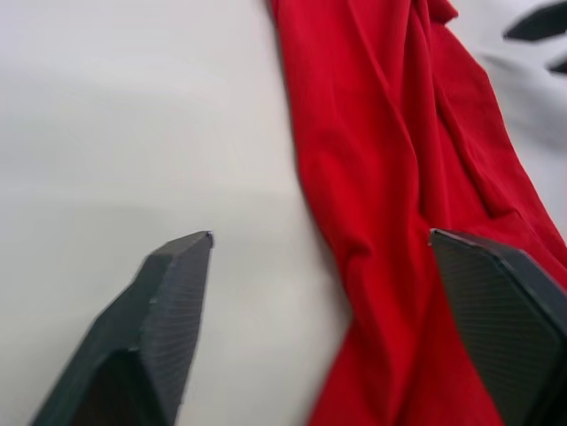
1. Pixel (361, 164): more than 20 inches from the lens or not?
no
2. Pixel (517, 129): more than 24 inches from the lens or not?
no
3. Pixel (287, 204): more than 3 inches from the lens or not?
yes
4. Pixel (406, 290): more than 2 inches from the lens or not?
yes
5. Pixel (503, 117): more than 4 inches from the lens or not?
yes
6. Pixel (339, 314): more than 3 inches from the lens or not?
yes
